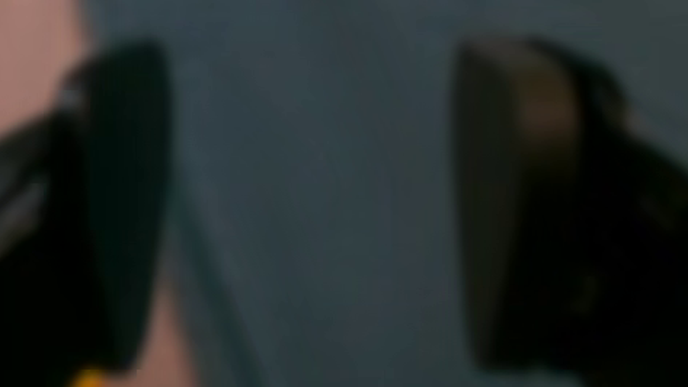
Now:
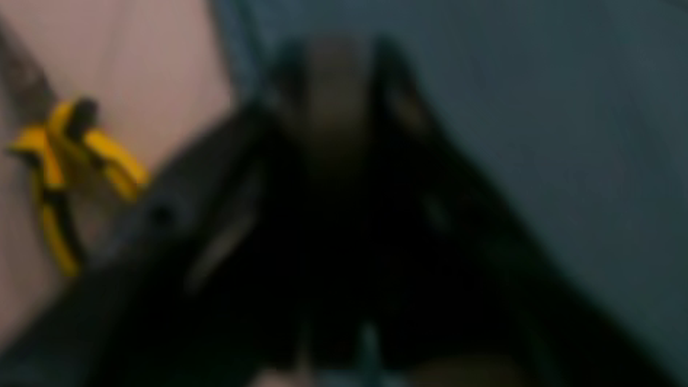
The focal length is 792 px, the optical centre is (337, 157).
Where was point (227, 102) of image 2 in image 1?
hidden
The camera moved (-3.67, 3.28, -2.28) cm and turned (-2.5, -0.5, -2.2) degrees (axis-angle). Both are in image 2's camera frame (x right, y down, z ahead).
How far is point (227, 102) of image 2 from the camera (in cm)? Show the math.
Match in image 1: hidden, so can't triangulate
Estimated depth ≈ 37.1 cm
